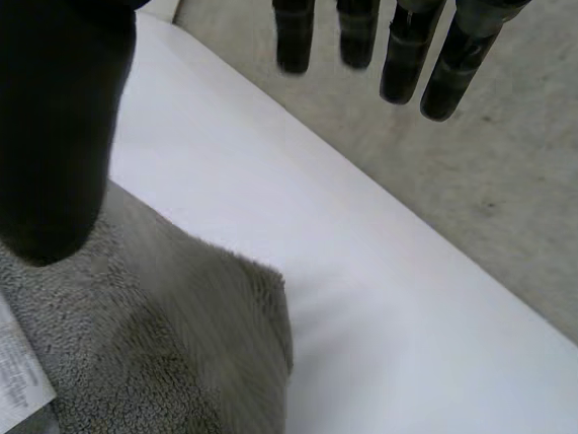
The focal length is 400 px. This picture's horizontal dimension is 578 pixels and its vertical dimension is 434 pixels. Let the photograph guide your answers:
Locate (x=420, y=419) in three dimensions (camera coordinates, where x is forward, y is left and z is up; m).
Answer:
(0.305, -0.099, -0.152)

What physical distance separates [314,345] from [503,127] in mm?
405

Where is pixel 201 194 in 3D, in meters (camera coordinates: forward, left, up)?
(0.403, 0.088, 0.023)

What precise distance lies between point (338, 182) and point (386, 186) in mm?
104

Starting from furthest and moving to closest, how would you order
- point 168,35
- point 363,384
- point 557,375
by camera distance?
point 168,35 → point 557,375 → point 363,384

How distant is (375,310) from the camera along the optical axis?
384mm

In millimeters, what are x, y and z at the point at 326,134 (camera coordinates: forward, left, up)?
(698, -65, 145)

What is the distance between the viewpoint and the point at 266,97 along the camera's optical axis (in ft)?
2.468

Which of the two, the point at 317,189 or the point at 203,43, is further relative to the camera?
the point at 203,43

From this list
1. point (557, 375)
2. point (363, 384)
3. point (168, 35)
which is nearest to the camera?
point (363, 384)

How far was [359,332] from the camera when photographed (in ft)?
1.156

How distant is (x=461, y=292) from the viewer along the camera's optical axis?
1.579 ft

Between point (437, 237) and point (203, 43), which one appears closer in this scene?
point (437, 237)

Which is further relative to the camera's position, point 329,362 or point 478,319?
point 478,319

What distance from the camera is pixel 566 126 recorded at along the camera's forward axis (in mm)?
489

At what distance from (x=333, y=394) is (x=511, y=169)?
40.4cm

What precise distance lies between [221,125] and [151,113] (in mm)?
102

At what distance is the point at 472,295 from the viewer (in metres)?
0.487

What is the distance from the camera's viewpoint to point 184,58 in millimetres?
701

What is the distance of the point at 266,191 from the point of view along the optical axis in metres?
0.464

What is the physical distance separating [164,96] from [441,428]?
47.9cm

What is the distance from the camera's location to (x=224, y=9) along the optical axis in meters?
0.819

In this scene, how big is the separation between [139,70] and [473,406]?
1.819 ft
